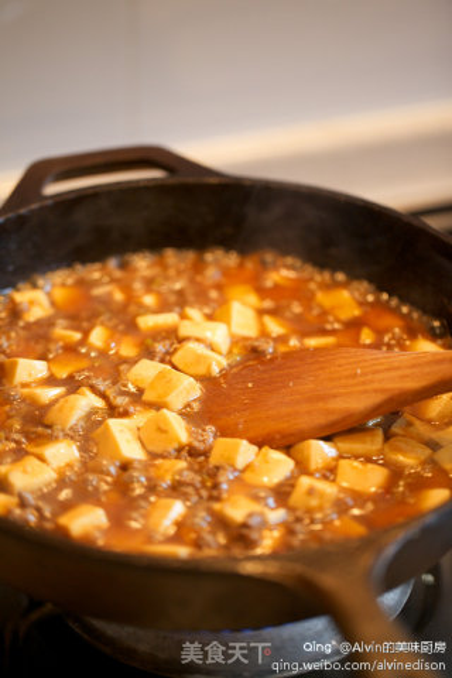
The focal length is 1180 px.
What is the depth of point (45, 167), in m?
0.64
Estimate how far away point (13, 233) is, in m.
0.64
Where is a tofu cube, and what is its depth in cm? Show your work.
Position in the image: (246, 509)
Opposite edges: (215, 506), (286, 516)
Span in the image = sqrt((286 - 215)^2 + (516 - 506)^2) = 72 px
Physical span: about 3.0 cm
Distance from the camera = focal length * physical span / span in the image = 1180 * 3.0 / 72 = 49.2 cm
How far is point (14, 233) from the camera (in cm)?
64.1
